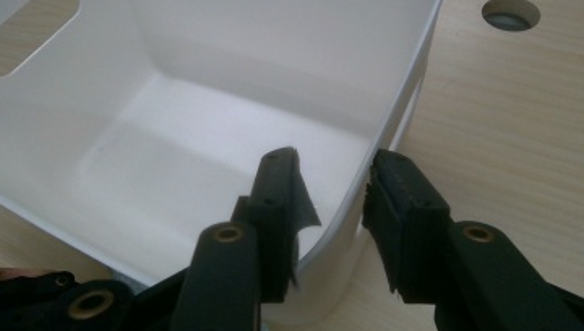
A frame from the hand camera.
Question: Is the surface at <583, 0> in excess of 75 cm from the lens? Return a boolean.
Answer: False

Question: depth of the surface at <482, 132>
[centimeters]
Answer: Around 25.9 cm.

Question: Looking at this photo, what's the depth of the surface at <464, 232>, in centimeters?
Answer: Around 7.0 cm.

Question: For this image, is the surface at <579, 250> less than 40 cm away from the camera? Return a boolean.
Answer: True

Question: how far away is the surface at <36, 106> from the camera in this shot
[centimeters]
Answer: Around 25.4 cm.

